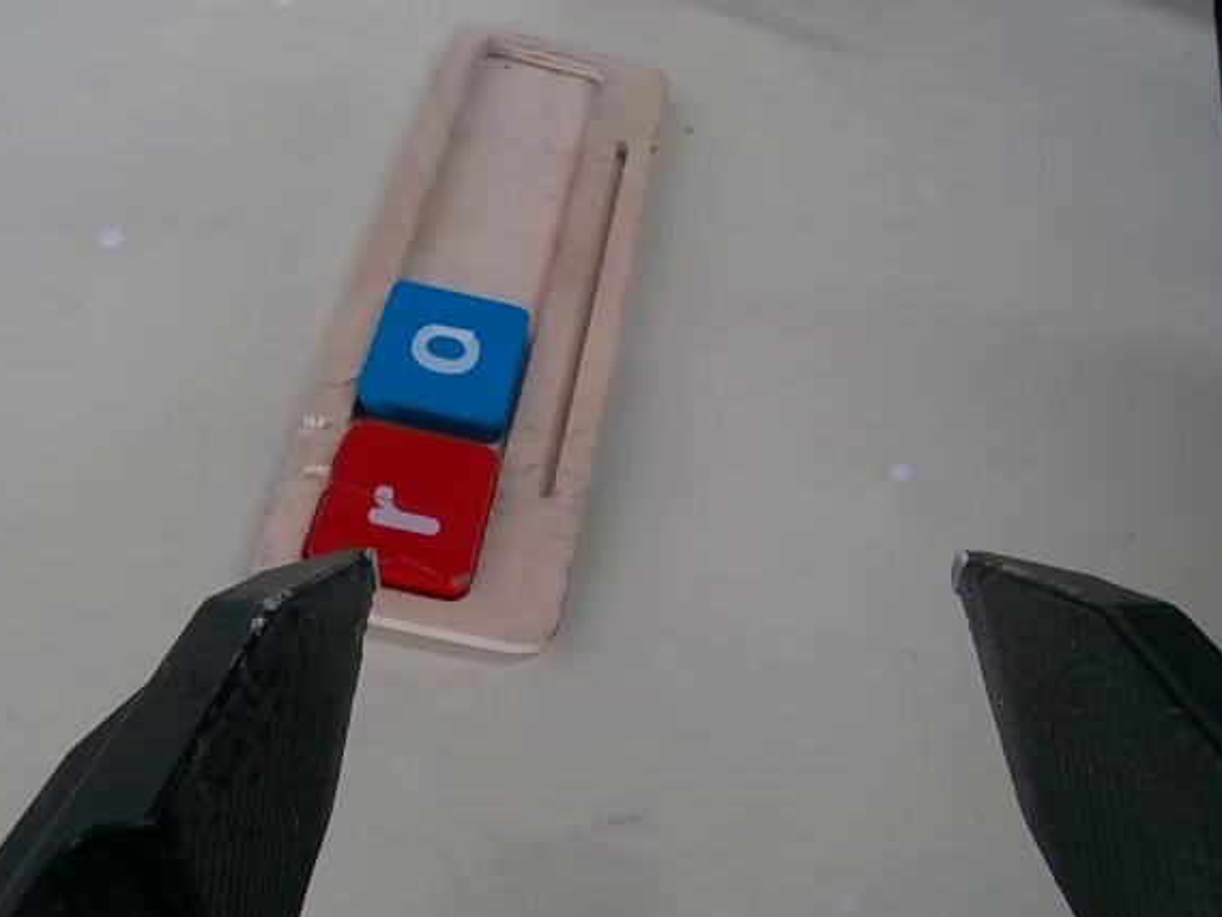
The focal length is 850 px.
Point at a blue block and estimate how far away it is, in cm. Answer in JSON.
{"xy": [445, 359], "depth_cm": 17.0}
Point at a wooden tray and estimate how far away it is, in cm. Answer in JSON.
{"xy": [516, 192], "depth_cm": 20.2}
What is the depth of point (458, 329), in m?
0.174
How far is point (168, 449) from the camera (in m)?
0.164
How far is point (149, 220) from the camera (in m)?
0.186
